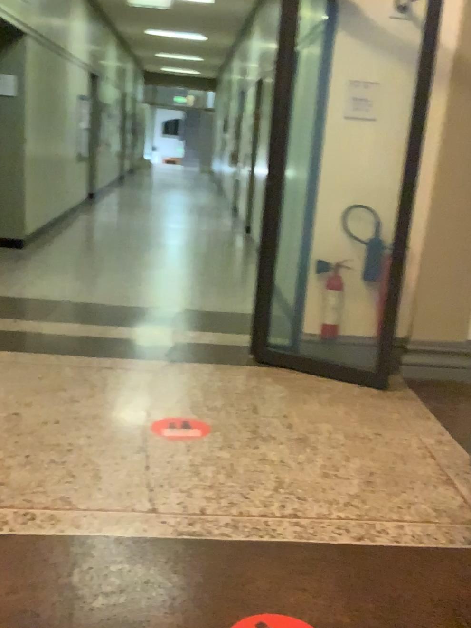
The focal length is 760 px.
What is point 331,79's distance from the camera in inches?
183

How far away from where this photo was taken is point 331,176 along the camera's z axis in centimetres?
481

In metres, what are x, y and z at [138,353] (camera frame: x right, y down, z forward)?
(-0.60, 0.25, 4.79)

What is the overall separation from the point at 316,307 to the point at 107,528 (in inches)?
101

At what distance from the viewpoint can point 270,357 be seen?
194 inches

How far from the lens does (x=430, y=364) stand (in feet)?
15.9

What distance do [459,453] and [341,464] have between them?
0.64 m

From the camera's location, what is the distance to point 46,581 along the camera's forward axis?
2.37 m

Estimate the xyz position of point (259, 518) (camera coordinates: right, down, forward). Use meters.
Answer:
(0.09, 0.79, 2.91)

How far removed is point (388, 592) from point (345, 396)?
1985 mm

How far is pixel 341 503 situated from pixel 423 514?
0.33 meters

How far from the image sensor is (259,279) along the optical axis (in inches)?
194

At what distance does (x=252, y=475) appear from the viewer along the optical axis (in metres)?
3.28

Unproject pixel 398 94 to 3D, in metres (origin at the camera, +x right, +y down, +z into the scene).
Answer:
(1.01, -1.35, 4.70)

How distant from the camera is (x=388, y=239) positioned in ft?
15.9

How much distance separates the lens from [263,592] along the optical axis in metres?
2.41

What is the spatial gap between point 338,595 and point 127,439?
1.44 meters
